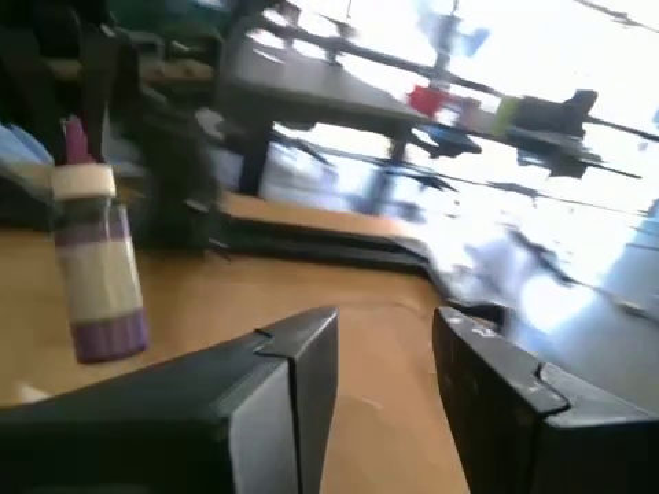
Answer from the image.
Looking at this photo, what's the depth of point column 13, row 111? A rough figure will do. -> 10 in from the camera.
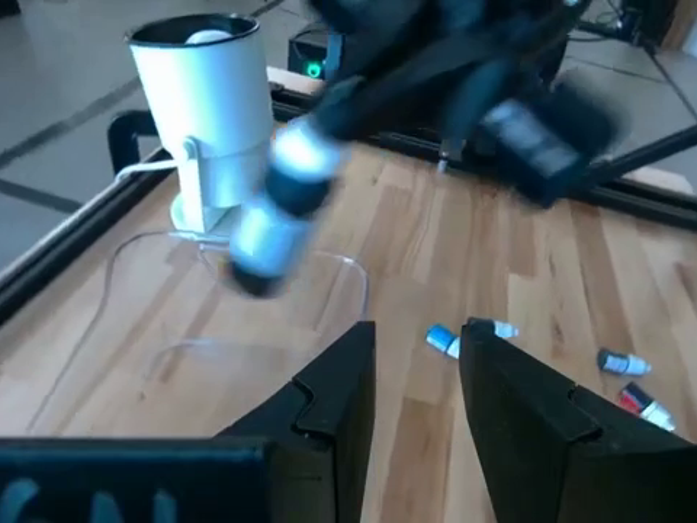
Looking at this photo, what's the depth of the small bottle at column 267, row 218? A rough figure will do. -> 9 in from the camera.
